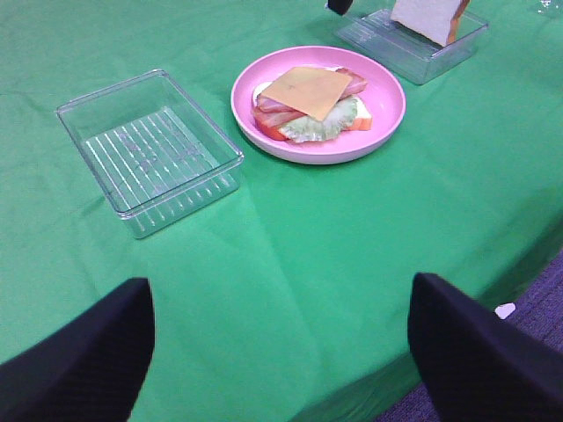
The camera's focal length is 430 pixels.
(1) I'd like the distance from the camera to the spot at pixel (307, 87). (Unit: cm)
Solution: about 53.1 centimeters
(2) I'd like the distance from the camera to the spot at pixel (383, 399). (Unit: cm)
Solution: about 39.4 centimeters
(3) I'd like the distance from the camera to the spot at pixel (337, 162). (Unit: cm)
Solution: about 48.1 centimeters
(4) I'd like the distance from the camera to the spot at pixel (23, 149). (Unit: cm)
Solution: about 51.4 centimeters
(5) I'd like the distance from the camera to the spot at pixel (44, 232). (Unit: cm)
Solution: about 43.5 centimeters
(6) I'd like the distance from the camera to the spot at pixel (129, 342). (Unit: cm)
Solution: about 10.2 centimeters
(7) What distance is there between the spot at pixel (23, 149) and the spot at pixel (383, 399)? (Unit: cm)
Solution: about 47.5 centimeters
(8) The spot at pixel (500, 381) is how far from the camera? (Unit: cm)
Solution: about 7.7 centimeters
